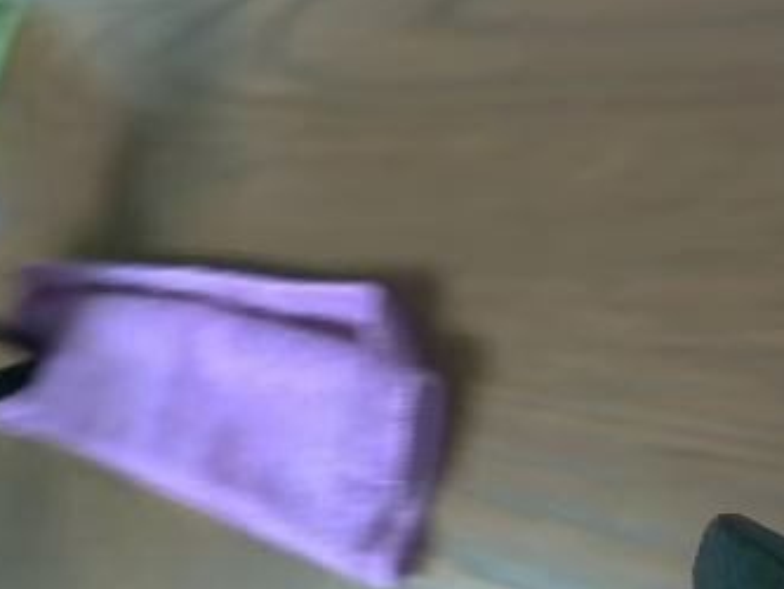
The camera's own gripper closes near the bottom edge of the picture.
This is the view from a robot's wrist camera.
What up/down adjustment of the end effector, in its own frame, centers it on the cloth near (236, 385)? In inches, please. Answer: down by 4.3
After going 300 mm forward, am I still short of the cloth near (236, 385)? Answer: No
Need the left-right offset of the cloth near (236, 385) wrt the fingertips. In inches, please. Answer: left by 1.5
